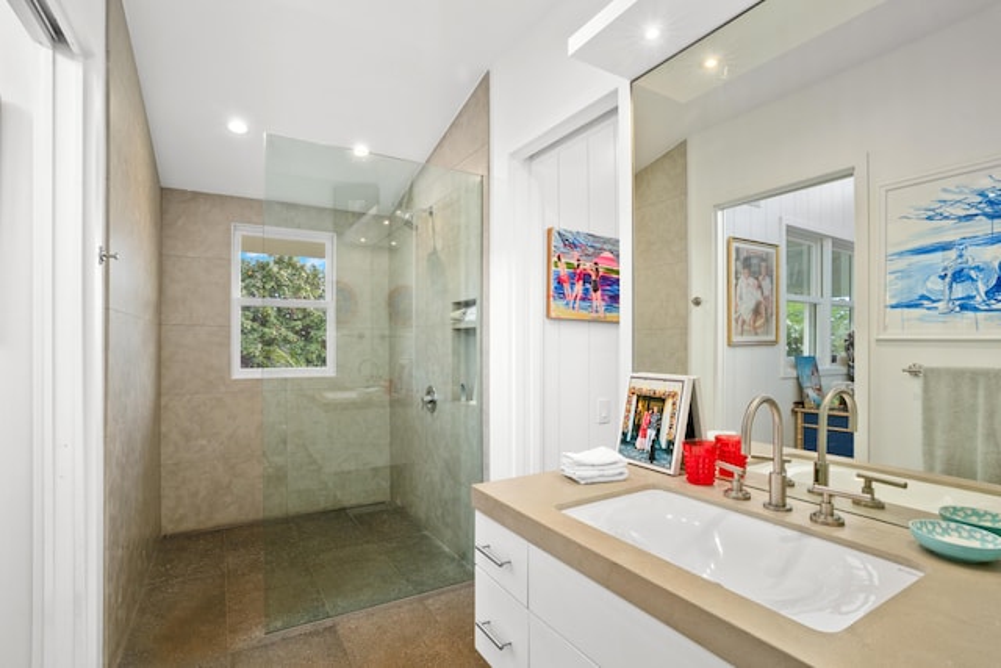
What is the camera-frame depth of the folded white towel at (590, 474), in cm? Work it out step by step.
Edges: (563, 475), (628, 475)
Real size across the line of sight ≈ 18.1 cm
Size in the image = 628 - 563 = 65 px
Focal length ≈ 490 px
Depth = focal length · real size / size in the image = 490 · 18.1 / 65 = 136.4 cm
